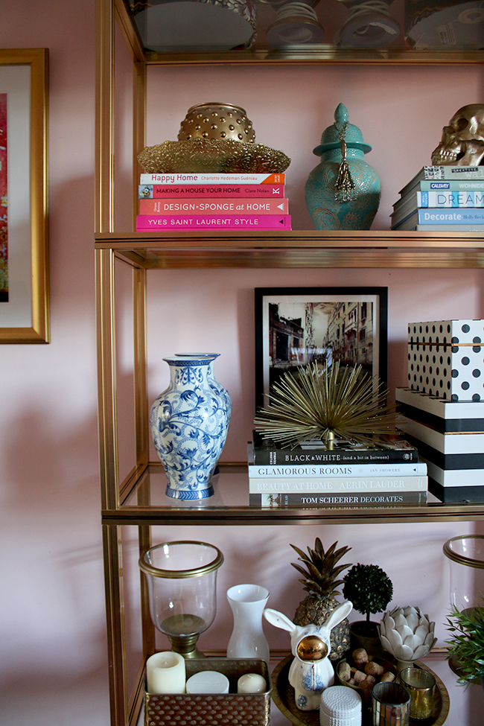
### distance from the black framed photograph @ (x=319, y=331) to the spiky gold starburst ornament @ (x=327, y=407)? Use inches.
8.2

### How far away does the gold pineapple ornament @ (x=322, y=592) sit from the point where this was shot? Use inches.
47.5

### Tell me how far into the scene the gold studded decorative bowl @ (x=214, y=146) sits, measured from the camera. Use inches.
43.2

### What's the camera's distance to the black framed photograph @ (x=319, y=331)? Use inches.
52.1

### Need the gold studded decorative bowl @ (x=214, y=146)'s length. Use inches.
9.4

